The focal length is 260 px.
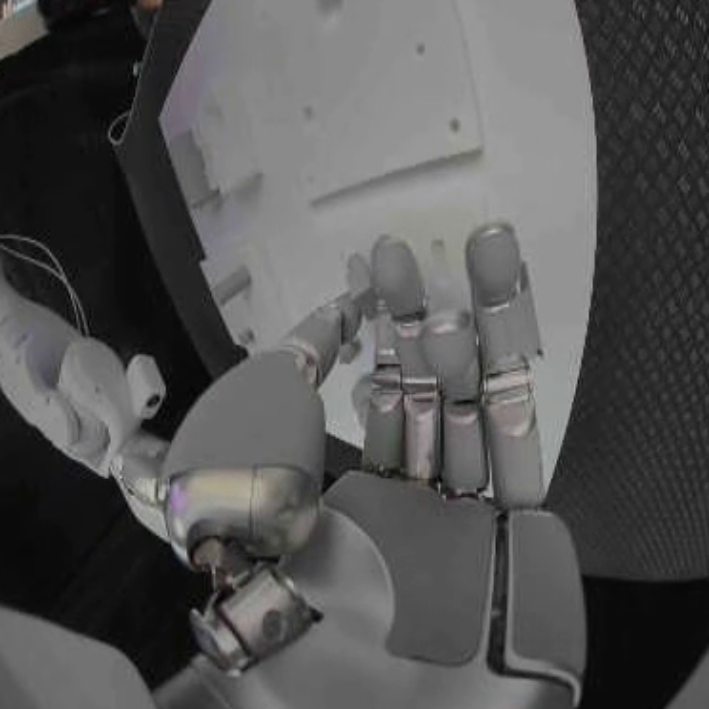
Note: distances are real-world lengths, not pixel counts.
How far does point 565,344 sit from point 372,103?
0.139 m

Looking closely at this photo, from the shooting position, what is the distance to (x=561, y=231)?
0.288 ft

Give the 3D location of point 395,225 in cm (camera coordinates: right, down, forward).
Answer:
(2.3, -5.7, 13.6)

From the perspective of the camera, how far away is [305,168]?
0.144m

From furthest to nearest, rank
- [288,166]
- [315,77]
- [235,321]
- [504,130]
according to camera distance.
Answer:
[235,321]
[288,166]
[315,77]
[504,130]

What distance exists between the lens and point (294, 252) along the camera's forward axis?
0.199 meters

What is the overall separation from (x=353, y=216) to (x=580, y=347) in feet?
0.469

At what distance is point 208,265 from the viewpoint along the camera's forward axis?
303mm

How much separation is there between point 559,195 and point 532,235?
0.020 meters

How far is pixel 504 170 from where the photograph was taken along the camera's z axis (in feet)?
0.297

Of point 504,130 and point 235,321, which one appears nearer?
point 504,130

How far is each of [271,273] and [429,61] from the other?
0.188 meters

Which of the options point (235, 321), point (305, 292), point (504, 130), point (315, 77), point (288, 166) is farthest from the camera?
point (235, 321)

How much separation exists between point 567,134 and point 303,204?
15.8cm

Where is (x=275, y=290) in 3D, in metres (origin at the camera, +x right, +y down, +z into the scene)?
(-0.074, -0.047, 0.234)

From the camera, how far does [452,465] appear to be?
88 mm

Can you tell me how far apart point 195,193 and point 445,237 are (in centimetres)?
22.3

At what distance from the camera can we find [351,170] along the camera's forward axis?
12.7 cm

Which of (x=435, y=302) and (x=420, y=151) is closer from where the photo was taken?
(x=420, y=151)

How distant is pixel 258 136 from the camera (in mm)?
154

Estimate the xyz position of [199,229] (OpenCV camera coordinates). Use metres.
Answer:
(-0.207, -0.129, 0.291)

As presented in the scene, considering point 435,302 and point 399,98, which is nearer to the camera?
point 399,98

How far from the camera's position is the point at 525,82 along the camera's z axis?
0.066m
